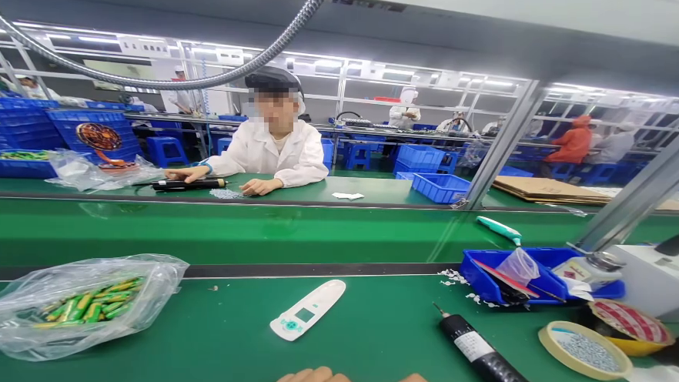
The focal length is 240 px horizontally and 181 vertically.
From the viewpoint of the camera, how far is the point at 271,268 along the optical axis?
0.39 meters

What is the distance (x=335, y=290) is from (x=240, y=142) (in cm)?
91.9

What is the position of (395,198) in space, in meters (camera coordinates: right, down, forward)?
(0.231, 0.046, 1.007)

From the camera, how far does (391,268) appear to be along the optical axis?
1.379 ft

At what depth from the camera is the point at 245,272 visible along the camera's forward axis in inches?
14.83

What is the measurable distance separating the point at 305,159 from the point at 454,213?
2.009 ft

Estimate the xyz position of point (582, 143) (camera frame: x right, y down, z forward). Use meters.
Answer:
(3.632, -0.915, 3.870)

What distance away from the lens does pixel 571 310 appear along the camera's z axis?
34.1 cm

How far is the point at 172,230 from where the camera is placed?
82.1 centimetres

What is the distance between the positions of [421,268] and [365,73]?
347.8 cm

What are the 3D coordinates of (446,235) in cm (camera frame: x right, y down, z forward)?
(38.3, 21.4, 83.8)

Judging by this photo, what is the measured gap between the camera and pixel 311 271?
15.22 inches

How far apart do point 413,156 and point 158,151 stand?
120.51 inches

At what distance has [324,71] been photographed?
376.3 cm

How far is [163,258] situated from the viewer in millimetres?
319

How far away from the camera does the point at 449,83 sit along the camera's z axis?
11.631 feet

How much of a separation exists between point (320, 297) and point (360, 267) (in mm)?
111

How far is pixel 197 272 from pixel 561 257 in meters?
0.67
